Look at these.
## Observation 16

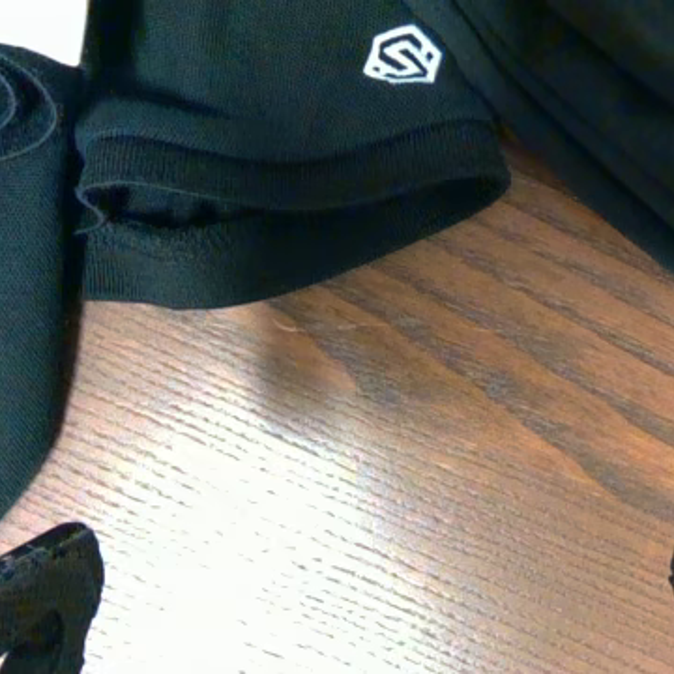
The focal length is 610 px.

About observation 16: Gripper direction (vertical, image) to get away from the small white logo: down.
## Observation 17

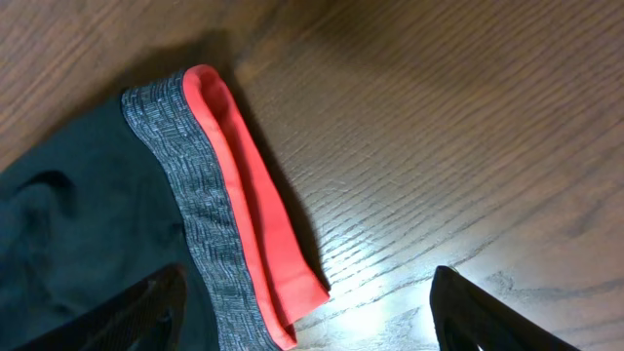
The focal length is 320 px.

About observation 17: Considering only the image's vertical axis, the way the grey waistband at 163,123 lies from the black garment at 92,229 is up.
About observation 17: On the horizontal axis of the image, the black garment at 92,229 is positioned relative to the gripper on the left.
